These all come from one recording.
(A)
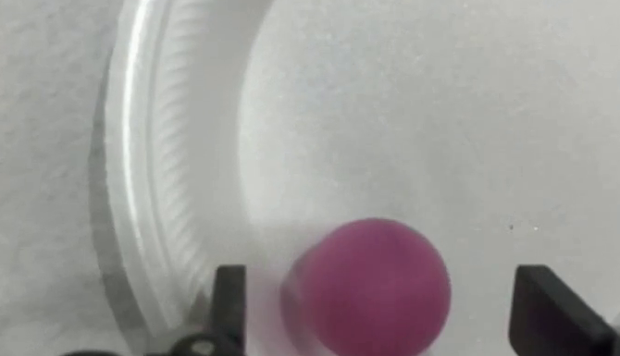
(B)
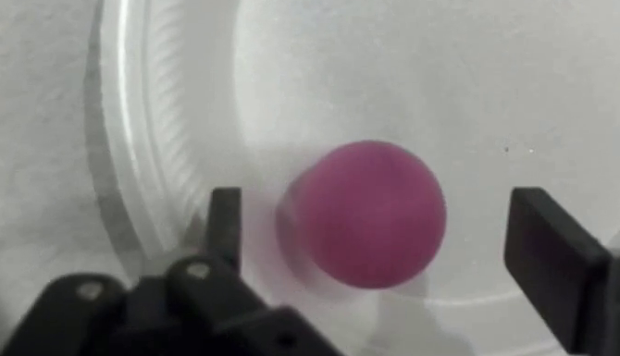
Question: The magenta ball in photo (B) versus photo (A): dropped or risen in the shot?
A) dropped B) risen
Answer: B

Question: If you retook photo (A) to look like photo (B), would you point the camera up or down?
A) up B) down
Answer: B

